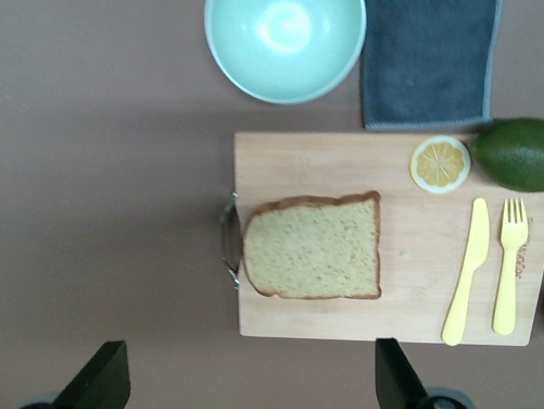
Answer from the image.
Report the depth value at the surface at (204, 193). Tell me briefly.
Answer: Roughly 45.6 centimeters.
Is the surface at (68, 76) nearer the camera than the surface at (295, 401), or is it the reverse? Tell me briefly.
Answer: The surface at (68, 76), by the look of it.
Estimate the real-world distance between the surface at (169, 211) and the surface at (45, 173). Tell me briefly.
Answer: Estimated: 14.3 centimeters.
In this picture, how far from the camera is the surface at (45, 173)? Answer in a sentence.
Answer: It's roughly 46.2 centimeters from the lens.
